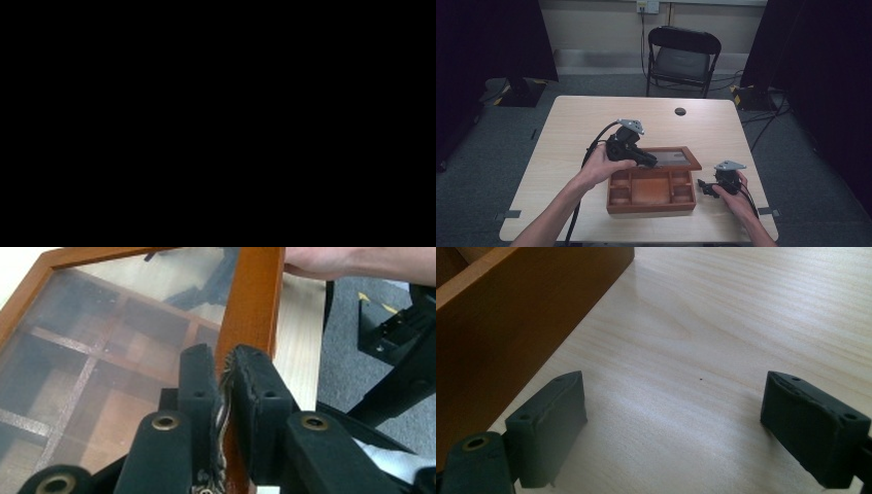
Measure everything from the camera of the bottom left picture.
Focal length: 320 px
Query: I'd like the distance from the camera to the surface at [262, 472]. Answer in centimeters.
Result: 8.5 centimeters
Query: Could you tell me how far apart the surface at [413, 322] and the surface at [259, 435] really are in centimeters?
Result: 160.3 centimeters
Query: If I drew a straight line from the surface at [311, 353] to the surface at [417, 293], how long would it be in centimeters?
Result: 12.5 centimeters
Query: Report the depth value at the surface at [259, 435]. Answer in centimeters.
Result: 8.1 centimeters
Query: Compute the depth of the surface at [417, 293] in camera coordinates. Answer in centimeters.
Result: 36.1 centimeters
